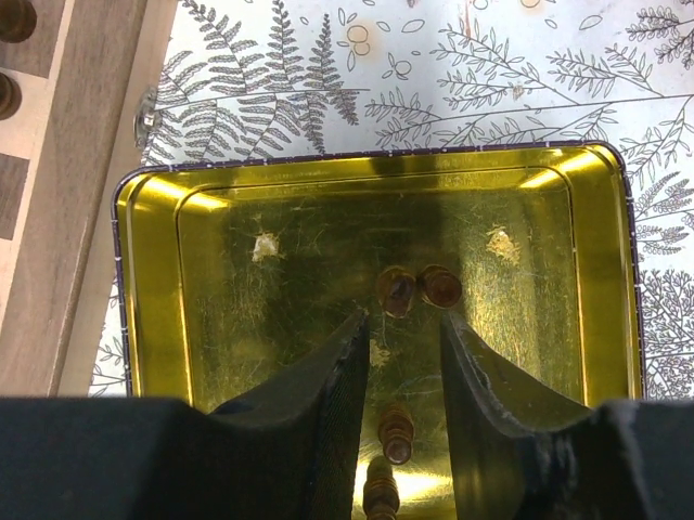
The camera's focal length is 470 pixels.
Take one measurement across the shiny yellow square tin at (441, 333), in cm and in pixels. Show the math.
True span ≈ 17.0 cm
Edge pixels: (128, 352), (637, 322)
Span in the image = √((637 - 128)² + (352 - 322)²) = 510 px
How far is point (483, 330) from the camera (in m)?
0.206
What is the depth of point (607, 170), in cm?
16.3
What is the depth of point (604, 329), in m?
0.189
